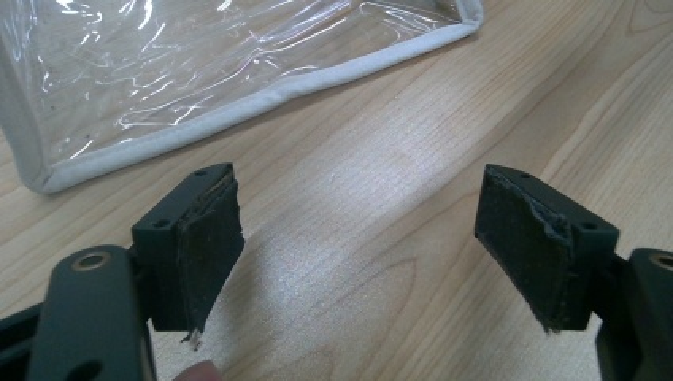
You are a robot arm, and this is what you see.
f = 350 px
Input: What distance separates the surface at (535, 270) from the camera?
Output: around 7.9 centimetres
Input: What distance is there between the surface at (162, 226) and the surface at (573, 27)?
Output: around 21.9 centimetres
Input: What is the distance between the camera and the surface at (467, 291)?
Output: around 11.4 centimetres
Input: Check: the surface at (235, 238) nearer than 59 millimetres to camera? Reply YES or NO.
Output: NO
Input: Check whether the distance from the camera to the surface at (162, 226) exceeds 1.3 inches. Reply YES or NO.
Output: YES
